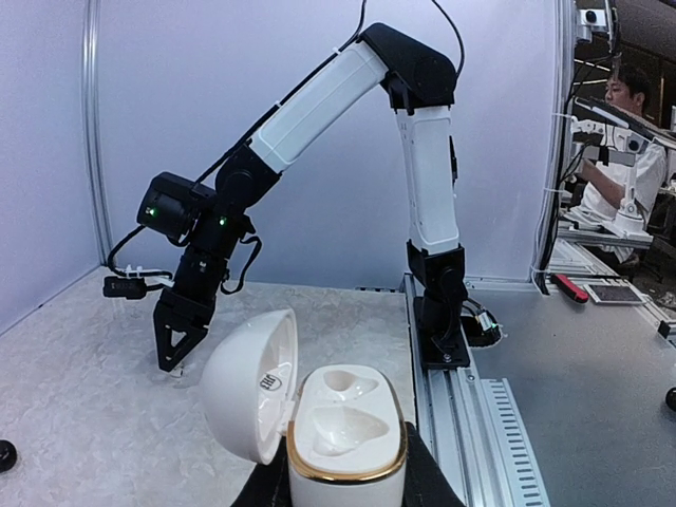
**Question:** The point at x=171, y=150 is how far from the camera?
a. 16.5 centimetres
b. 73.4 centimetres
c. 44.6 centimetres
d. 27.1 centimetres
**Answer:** b. 73.4 centimetres

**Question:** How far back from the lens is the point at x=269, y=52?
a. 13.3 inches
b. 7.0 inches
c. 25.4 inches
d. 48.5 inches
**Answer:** c. 25.4 inches

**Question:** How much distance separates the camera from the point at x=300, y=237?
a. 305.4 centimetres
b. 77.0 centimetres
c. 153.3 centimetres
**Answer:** b. 77.0 centimetres

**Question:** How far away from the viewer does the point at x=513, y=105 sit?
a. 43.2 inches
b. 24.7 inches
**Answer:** b. 24.7 inches

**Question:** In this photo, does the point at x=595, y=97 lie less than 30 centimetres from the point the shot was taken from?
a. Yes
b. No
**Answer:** b. No

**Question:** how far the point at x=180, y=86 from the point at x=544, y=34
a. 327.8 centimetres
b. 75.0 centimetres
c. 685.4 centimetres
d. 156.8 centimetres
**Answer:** b. 75.0 centimetres

